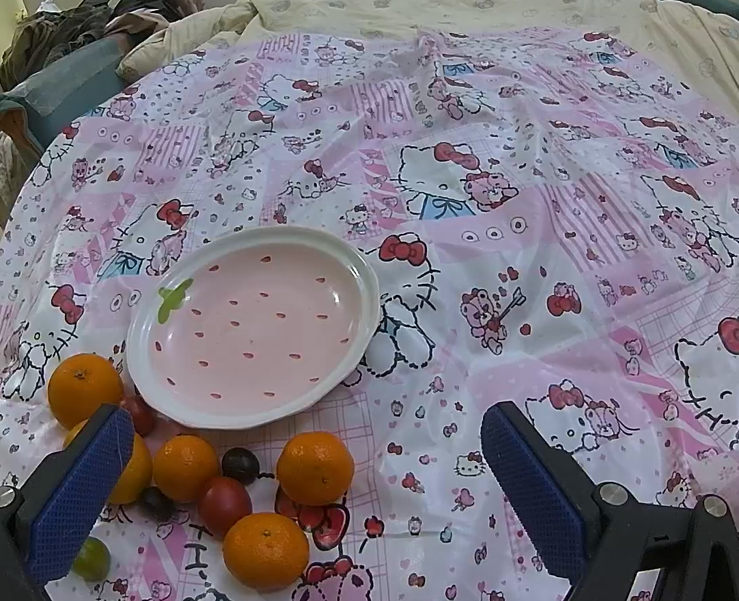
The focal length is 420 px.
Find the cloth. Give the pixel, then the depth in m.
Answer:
[565,254], 0.318 m

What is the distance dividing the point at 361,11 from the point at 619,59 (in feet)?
2.458

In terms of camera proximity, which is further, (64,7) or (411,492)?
(64,7)

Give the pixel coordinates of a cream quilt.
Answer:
(668, 37)

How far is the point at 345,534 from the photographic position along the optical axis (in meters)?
0.205

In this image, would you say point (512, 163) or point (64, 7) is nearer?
point (512, 163)

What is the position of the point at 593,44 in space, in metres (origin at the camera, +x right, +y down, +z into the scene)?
(0.454, -0.476, 0.618)

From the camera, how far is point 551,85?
20.92 inches

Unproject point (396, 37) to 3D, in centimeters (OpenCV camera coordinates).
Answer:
(7.7, -56.1, 78.4)

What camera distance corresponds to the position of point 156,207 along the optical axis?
44.4 cm

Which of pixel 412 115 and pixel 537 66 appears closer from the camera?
pixel 412 115

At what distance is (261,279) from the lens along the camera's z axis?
14.16 inches

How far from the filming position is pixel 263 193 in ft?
1.416

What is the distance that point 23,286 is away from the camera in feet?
1.247

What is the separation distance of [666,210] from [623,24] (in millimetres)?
713

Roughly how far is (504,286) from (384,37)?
2.443 ft

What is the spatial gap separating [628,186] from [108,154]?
661mm

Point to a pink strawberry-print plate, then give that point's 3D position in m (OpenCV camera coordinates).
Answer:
(353, 270), at (-0.013, -0.024, 0.331)

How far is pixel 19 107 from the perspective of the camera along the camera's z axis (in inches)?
15.33

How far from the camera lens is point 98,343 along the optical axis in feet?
1.037
